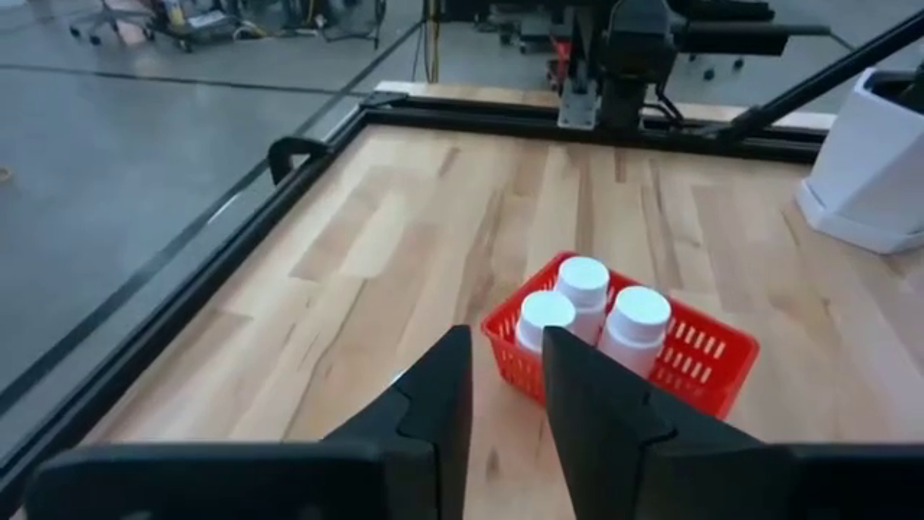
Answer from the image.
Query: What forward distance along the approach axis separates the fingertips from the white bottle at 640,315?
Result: 176 mm more.
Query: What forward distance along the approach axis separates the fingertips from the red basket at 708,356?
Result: 187 mm more.
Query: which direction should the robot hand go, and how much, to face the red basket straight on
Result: Translate 158 mm right and 115 mm down.
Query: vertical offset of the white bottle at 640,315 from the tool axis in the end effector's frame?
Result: Move 79 mm down.
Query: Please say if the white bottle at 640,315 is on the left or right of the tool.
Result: The white bottle at 640,315? right.
